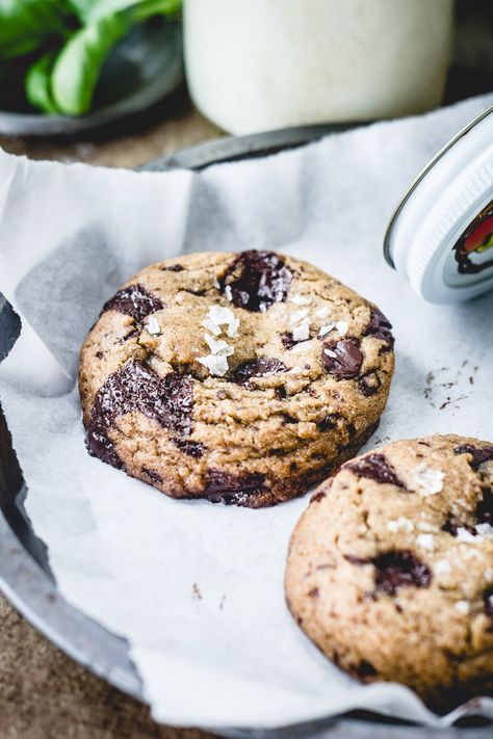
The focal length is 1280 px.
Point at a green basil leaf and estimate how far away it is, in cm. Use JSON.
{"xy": [84, 63], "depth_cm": 45.3}
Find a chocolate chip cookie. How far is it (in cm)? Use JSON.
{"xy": [235, 375], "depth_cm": 35.6}
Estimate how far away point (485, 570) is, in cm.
30.5
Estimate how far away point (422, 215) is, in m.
0.368
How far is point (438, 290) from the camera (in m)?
0.393
